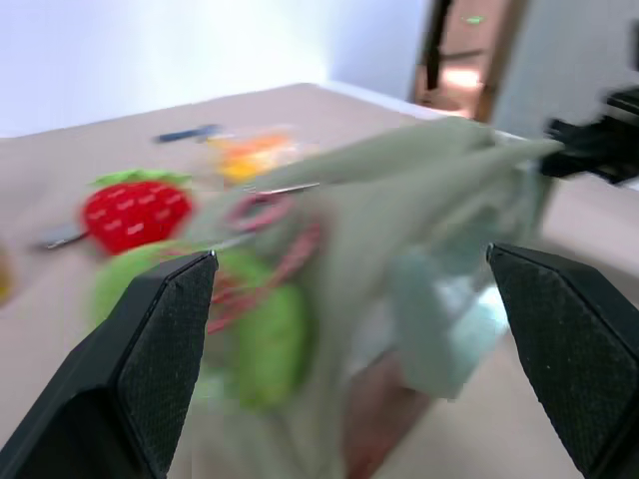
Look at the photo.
What's the z-distance of the spot at pixel x=180, y=340 from the camera?
(1) 3.0 inches
(2) 1.9 inches
(3) 1.2 inches
(4) 4.7 inches
Answer: 1
From the spot at pixel x=128, y=242, how far is the spot at pixel x=590, y=331?
(1) 12.6 inches
(2) 35.0 inches
(3) 21.0 inches
Answer: 1
camera distance: the spot at pixel x=128, y=242 less than the spot at pixel x=569, y=340?
(1) Yes
(2) No
Answer: 2
Report the depth value at the spot at pixel x=590, y=331.
(1) 1.7 inches
(2) 2.6 inches
(3) 4.0 inches
(4) 1.1 inches
Answer: 2
How big is the depth gap between the spot at pixel x=561, y=161 and the spot at pixel x=538, y=263?
(1) 3.8 inches
(2) 1.9 inches
(3) 7.3 inches
Answer: 3
Checking: how far is the spot at pixel x=145, y=353 from my camera right now?
(1) 2.5 inches
(2) 4.4 inches
Answer: 1
